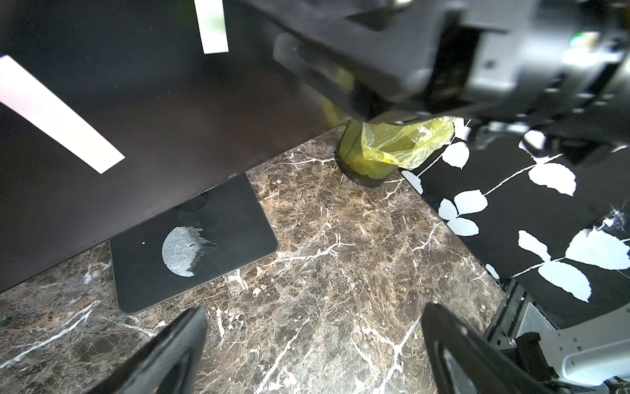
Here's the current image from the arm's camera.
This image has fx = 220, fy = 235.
- How far apart sideways are the gripper tips and the thin pale pink sticky note near (55, 122), and in what direction?
(A) right 0.153 meters
(B) left 0.153 meters
- B
- How far does the arm still need to advance before the fingertips are even with the thin pale pink sticky note near (55, 122)?
(A) 0.027 meters
(B) 0.017 meters
(C) 0.073 meters
(D) 0.045 meters
- C
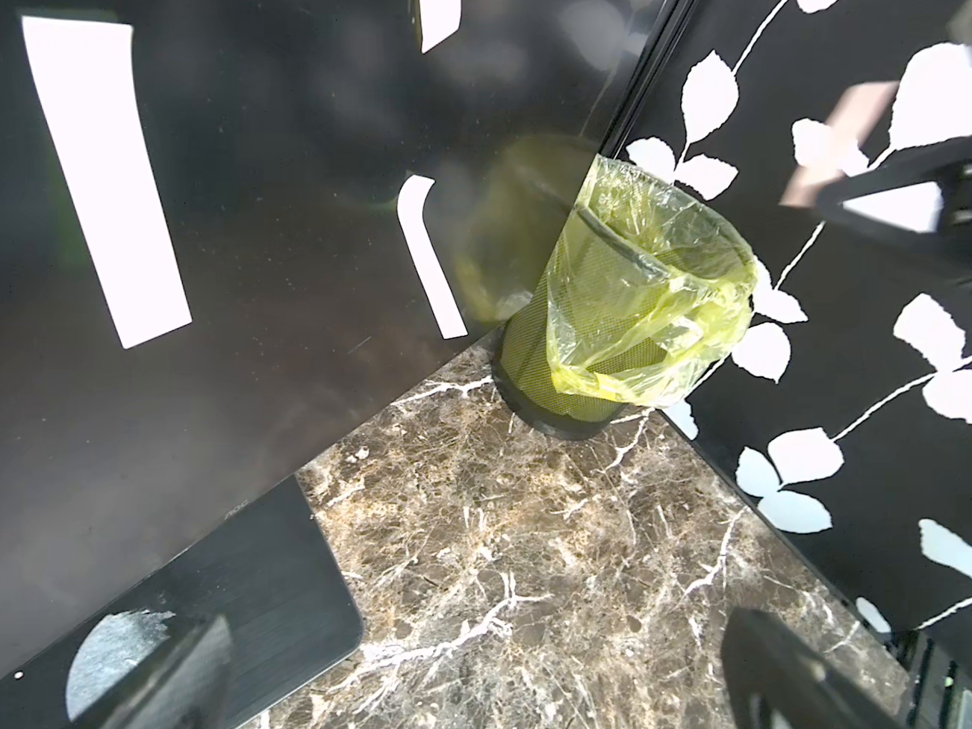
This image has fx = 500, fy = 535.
- How far apart sideways are the gripper tips and the yellow bag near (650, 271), and in what direction?
(A) right 0.168 meters
(B) left 0.168 meters
- A
- How far does the arm still need to advance before the fingertips are even with the yellow bag?
(A) 0.608 meters
(B) 0.381 meters
- B
